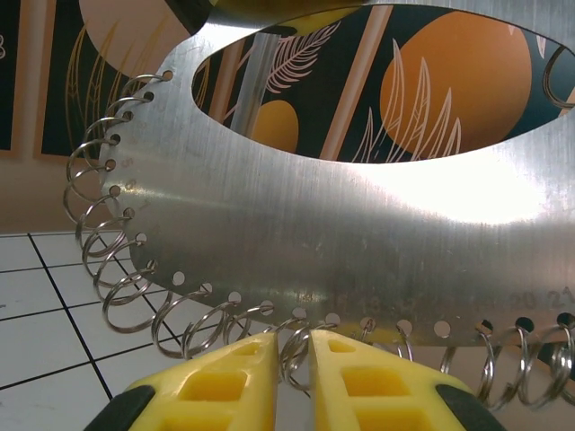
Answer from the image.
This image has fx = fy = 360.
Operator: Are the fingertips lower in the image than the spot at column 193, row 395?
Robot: no
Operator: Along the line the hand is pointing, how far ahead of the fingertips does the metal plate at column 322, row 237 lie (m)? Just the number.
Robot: 0.029
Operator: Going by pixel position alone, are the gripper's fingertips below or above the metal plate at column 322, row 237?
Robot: below
